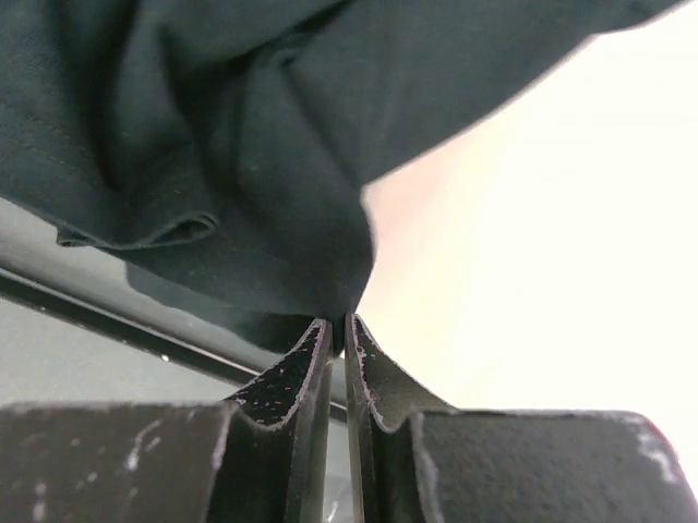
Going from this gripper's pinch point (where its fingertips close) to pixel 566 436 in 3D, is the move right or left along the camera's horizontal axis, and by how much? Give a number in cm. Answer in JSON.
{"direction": "right", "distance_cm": 2.0}

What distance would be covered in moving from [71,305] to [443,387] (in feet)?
0.759

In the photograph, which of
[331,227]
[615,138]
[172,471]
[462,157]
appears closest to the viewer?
[172,471]

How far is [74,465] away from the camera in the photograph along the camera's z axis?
3.0cm

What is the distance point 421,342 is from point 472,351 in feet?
0.144

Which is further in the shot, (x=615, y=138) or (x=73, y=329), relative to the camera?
(x=615, y=138)

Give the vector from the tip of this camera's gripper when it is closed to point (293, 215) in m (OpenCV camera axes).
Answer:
(-0.019, -0.040, 0.025)

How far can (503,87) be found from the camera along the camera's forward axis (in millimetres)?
205

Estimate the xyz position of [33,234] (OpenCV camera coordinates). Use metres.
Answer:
(-0.136, -0.013, 0.182)

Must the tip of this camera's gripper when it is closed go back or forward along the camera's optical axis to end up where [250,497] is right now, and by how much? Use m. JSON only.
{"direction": "back", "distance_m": 0.107}

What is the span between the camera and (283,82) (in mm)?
163

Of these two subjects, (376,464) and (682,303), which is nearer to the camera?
(376,464)

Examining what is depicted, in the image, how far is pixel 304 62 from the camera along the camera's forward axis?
16.1 cm

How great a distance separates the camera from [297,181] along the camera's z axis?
0.562ft

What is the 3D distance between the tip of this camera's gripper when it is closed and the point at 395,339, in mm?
125

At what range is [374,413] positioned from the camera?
0.068m

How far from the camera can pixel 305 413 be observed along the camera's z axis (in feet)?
0.226

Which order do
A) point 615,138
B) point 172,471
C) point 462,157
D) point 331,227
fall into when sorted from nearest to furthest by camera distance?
point 172,471 < point 331,227 < point 462,157 < point 615,138

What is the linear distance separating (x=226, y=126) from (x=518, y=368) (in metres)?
0.266

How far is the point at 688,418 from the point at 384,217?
0.434 metres

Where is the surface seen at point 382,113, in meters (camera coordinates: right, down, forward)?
(0.014, -0.064, 0.179)

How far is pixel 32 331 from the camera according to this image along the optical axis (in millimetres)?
192

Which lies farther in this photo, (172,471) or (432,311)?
(432,311)

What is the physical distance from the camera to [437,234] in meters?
0.245

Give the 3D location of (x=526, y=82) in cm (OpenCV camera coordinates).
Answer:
(8.6, -8.9, 20.6)

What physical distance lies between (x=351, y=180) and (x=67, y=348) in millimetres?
156

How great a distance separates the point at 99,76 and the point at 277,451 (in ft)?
0.499
